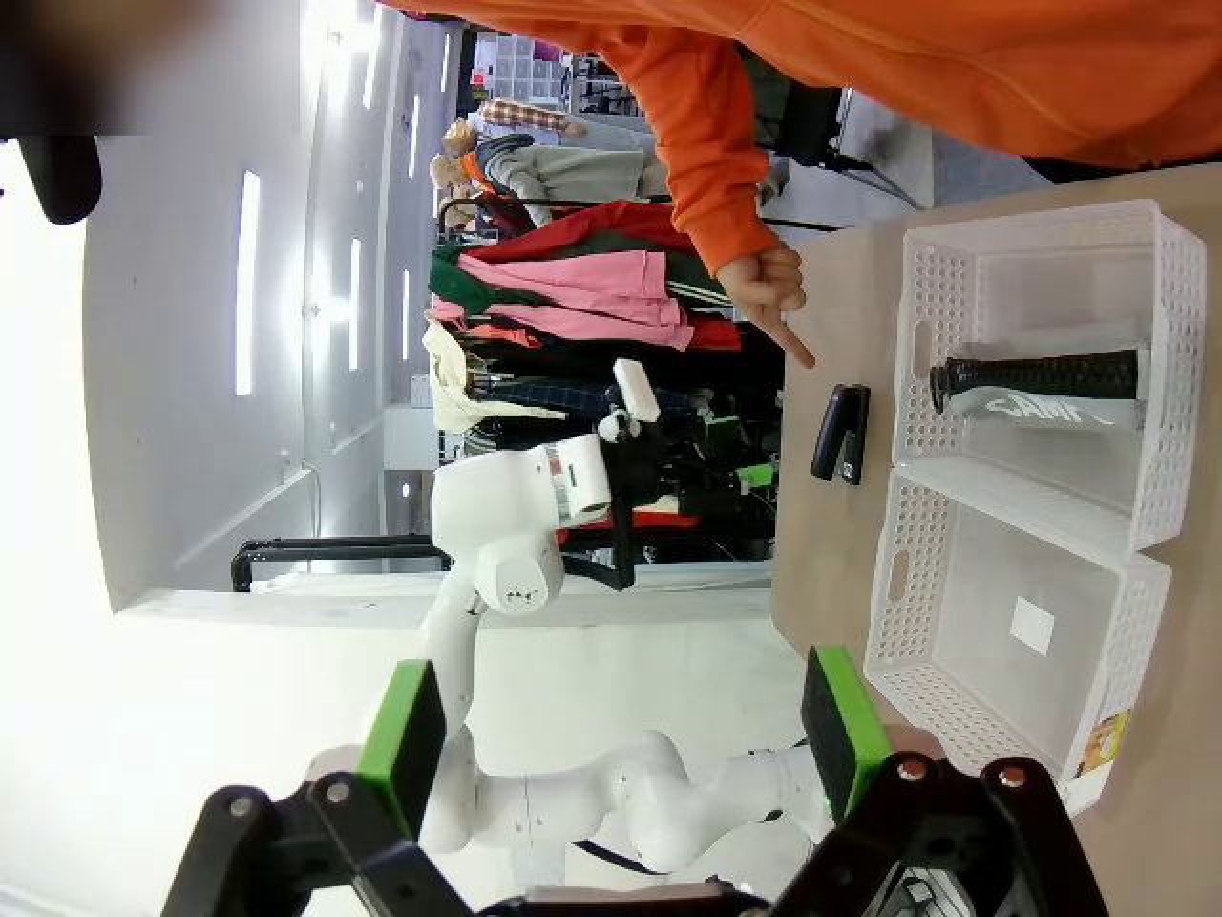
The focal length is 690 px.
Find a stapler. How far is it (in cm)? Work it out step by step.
Position in the image: (841, 434)
Edge pixels: (819, 430), (865, 435)
Size in pixels = sqrt((865 - 819)^2 + (435 - 430)^2) = 46 px
Physical size ≈ 5.5 cm
Depth = focal length * physical size / size in pixels = 690 * 5.5 / 46 = 82.5 cm
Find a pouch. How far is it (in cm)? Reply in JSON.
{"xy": [1041, 375], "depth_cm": 38.9}
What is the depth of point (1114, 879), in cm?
35.3
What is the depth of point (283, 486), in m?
3.585
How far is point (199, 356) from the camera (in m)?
2.535
